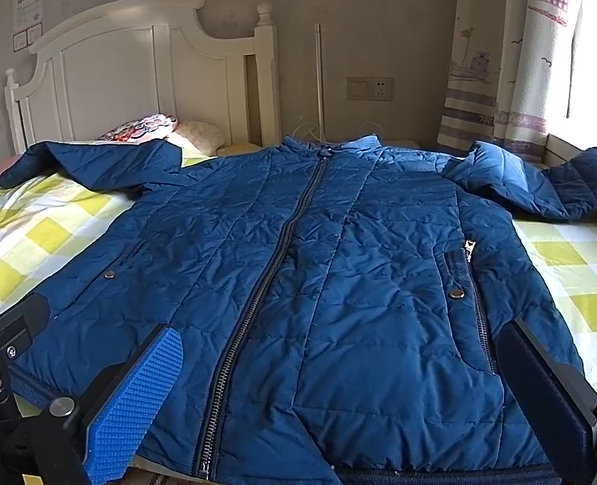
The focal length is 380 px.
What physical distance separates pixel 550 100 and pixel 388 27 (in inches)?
31.89

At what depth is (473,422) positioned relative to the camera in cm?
19.6

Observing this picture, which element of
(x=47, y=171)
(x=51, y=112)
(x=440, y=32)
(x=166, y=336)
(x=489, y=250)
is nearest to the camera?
(x=166, y=336)

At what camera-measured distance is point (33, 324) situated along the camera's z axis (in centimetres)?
13.7

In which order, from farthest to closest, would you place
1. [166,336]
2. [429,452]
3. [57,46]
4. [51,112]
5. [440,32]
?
[51,112]
[57,46]
[440,32]
[429,452]
[166,336]

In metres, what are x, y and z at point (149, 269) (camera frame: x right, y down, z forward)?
(-0.156, 0.029, 0.373)

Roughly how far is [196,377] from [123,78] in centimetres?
157.3

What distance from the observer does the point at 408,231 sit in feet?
1.283

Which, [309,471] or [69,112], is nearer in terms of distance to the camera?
[309,471]

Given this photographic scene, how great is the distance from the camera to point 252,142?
1.457m

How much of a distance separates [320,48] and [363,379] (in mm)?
1257

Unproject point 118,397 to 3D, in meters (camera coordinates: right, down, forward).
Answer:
(-0.044, 0.038, 0.079)

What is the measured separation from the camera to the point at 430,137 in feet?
4.473

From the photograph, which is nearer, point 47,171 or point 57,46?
point 47,171

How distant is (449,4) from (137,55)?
1268 mm

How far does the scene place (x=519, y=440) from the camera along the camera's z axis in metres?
0.182

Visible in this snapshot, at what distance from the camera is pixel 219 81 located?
1356mm

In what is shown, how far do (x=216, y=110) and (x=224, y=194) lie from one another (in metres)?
0.997

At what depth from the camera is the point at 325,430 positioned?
0.210 metres

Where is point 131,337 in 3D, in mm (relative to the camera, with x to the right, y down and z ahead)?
(-139, 79, 283)

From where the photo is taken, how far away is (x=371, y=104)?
134.7 centimetres

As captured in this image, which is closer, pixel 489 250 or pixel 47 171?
pixel 489 250

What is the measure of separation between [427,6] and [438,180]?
3.327ft
